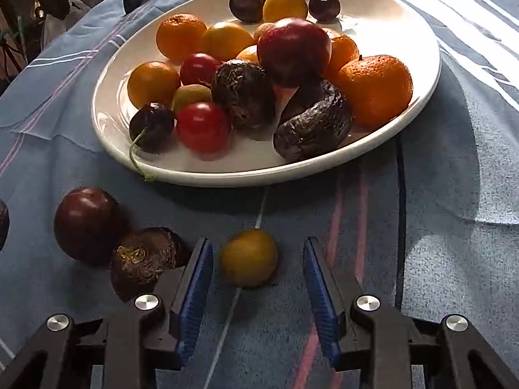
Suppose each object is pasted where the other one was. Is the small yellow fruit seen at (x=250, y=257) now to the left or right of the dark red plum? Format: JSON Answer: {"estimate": "left"}
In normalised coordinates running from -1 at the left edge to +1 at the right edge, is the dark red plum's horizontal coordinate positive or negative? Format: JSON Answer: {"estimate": "negative"}
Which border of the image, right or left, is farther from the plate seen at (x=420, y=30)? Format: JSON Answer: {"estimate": "left"}
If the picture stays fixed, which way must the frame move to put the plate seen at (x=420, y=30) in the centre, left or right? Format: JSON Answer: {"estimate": "right"}
